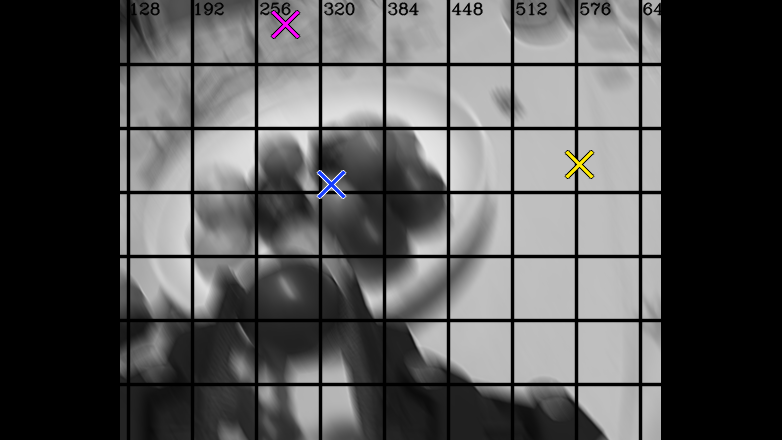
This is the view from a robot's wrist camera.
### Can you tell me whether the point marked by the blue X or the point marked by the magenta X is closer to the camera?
point marked by the blue X

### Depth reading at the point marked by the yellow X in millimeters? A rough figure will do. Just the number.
300

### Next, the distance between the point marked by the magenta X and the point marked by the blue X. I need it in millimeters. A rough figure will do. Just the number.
404

